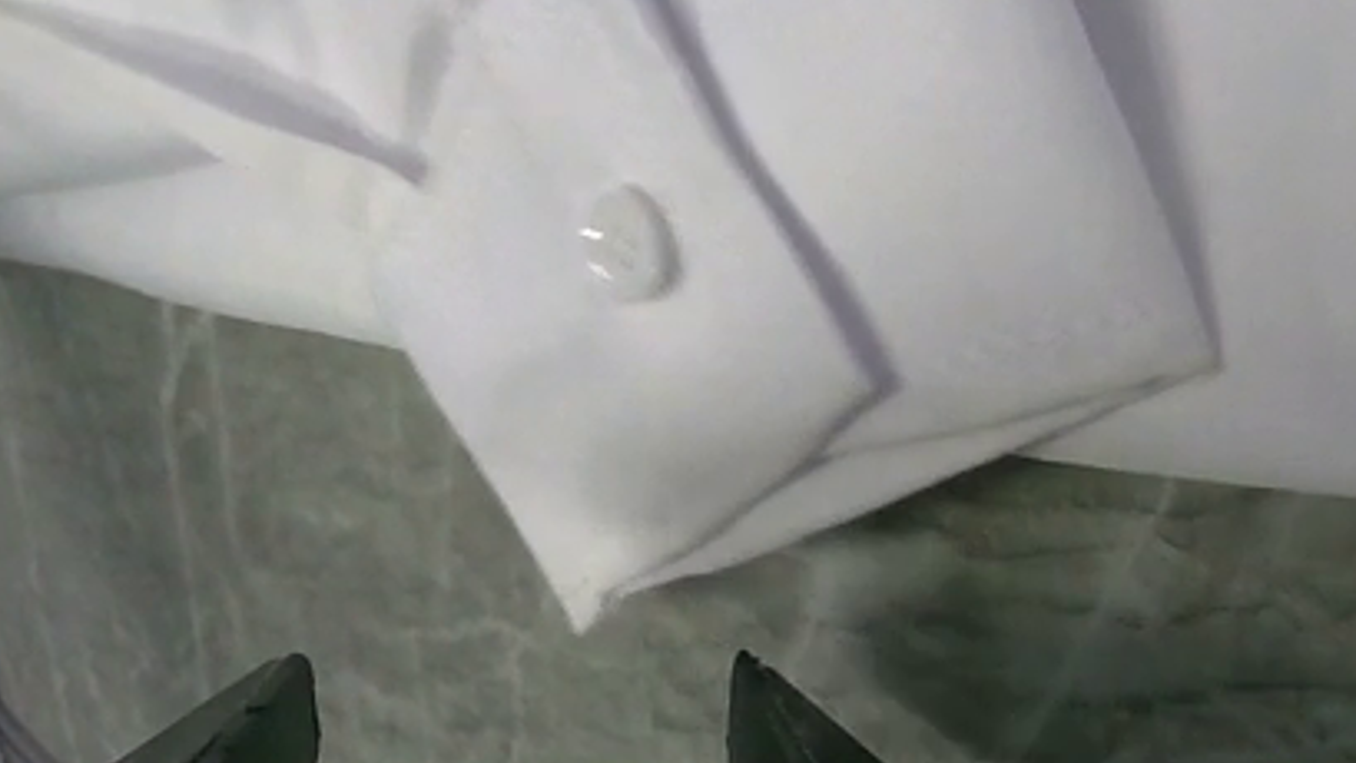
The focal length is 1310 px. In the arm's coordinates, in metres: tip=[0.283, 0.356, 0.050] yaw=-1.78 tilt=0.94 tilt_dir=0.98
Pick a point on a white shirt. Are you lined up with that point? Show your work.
White shirt: at (969, 84)
Going straight down, the gripper lands at: (735, 587)
Offset right in the picture ≈ 0.031 m
Offset up in the picture ≈ 0.071 m
Picture right, in the arm's axes = (cos(yaw), sin(yaw)) = (cos(-1.78), sin(-1.78)) = (-0.208, -0.978)
Picture up, in the arm's axes = (-sin(yaw), cos(yaw)) = (0.978, -0.208)
Move = offset right · picture right + offset up · picture up = 0.031 · (-0.208, -0.978) + 0.071 · (0.978, -0.208) = (0.063, -0.045) m
Target = tip + move = (0.283, 0.356) + (0.063, -0.045) = (0.346, 0.311) m
Length of the move = √(0.063² + (-0.045)²) = 0.077 m
Lined up (within 0.02 m)? 0.077 ≥ 0.02, so no
